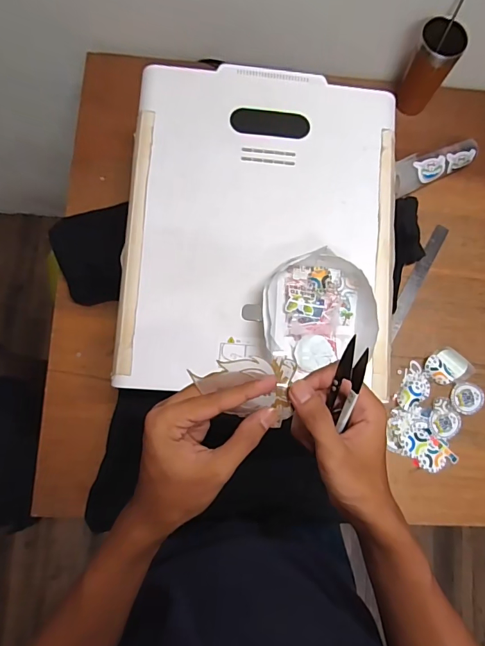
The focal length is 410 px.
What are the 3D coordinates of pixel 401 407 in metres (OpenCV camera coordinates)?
(0.298, 0.159, 0.736)

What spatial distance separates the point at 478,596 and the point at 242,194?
1.631 m

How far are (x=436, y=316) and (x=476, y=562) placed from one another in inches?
46.06

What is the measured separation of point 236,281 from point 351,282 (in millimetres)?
170

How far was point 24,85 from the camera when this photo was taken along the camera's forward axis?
5.164 feet

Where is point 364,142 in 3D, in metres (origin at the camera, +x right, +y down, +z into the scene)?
(0.191, -0.275, 0.663)

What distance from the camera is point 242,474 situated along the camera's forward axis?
58.8 centimetres

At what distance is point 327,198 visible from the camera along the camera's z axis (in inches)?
25.42

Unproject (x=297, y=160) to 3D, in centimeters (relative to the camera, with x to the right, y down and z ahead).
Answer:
(8.6, -24.5, 65.9)

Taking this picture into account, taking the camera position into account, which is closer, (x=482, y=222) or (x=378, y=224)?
(x=378, y=224)

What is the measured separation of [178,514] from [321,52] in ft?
3.908

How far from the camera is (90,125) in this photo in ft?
2.778

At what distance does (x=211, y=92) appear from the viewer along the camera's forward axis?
0.687 metres

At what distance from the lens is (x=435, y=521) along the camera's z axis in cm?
70.1

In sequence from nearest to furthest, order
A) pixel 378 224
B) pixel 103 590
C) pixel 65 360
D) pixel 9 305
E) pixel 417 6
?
1. pixel 103 590
2. pixel 378 224
3. pixel 65 360
4. pixel 417 6
5. pixel 9 305

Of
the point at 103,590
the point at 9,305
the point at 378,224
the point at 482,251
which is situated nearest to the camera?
the point at 103,590

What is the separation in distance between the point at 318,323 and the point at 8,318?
1364 millimetres

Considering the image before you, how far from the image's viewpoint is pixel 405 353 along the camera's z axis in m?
0.776

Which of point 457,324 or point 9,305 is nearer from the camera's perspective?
point 457,324

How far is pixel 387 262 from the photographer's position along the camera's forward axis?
632mm

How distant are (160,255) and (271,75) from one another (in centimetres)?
35.1

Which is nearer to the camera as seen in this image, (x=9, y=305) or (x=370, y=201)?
(x=370, y=201)

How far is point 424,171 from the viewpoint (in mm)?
808
